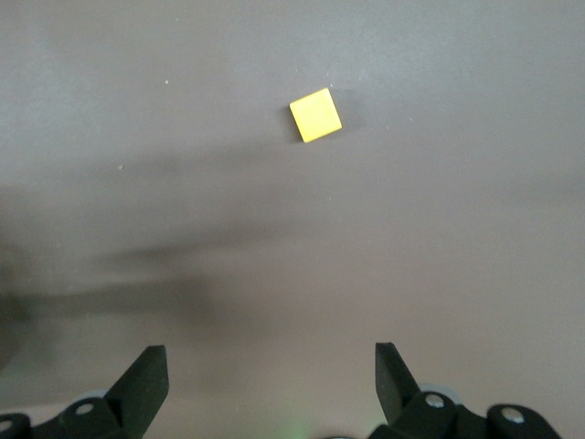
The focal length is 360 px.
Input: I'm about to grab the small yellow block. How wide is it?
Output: 5 cm
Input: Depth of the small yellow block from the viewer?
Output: 42 cm
